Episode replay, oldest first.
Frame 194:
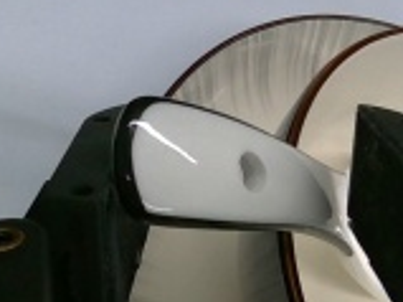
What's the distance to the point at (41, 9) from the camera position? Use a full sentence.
From the viewpoint of this photo, the point at (41, 9) is 19.2 cm away.
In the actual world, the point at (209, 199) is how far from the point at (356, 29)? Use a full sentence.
Measured in 3D, the distance from the point at (209, 199) to the point at (356, 29) is 12.2 cm.
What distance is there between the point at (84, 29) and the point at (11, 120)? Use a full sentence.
Taking depth into account, the point at (84, 29) and the point at (11, 120) are 4.4 cm apart.
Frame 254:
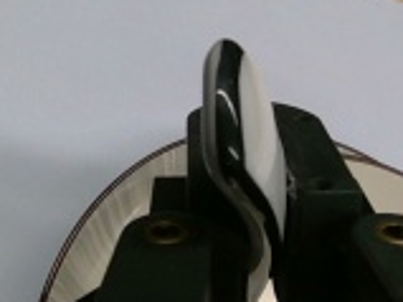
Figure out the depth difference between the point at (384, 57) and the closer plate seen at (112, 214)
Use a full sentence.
The point at (384, 57) is farther from the camera than the plate seen at (112, 214) by 12.1 cm.
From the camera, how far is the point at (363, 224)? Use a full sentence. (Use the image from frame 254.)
The point at (363, 224) sits 7.8 cm from the camera.
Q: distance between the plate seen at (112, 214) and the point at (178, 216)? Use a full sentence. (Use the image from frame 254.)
The straight-line distance between the plate seen at (112, 214) and the point at (178, 216) is 10.0 cm.
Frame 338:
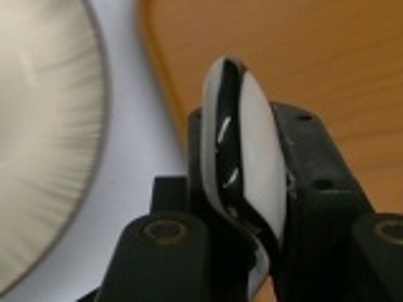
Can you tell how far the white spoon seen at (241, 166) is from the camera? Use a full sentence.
Relative to the camera, the white spoon seen at (241, 166) sits at a depth of 8.5 cm.
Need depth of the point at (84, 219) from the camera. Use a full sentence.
As far as I can tell, the point at (84, 219) is 23.2 cm from the camera.
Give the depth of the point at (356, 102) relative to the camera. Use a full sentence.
From the viewpoint of this photo, the point at (356, 102) is 27.1 cm away.
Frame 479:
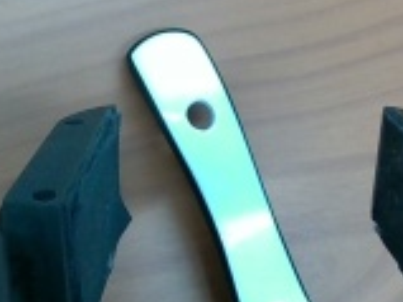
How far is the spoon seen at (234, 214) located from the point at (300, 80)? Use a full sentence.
The distance of the spoon seen at (234, 214) from the point at (300, 80) is about 4.3 cm.
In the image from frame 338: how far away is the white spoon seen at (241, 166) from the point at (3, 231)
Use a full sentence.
A straight line from the point at (3, 231) to the white spoon seen at (241, 166) would be 15.5 cm long.
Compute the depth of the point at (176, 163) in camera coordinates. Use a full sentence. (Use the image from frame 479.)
The camera depth at the point at (176, 163) is 12.5 cm.
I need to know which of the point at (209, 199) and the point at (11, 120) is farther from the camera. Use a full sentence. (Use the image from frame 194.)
As for the point at (209, 199) and the point at (11, 120), the farther away is the point at (11, 120).
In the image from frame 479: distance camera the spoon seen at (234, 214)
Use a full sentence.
The camera depth at the spoon seen at (234, 214) is 11.5 cm.
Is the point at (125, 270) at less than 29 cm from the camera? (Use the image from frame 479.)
Yes.
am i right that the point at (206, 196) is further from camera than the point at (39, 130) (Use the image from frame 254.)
No.
